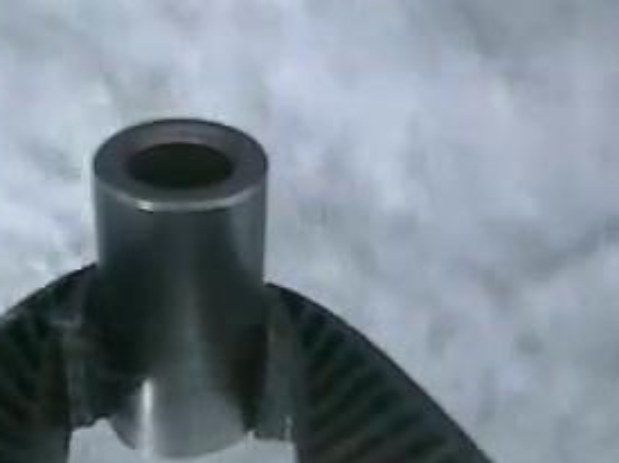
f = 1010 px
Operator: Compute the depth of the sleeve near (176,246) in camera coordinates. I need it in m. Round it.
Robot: Roughly 0.10 metres.
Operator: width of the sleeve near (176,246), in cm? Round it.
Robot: Roughly 2 centimetres.
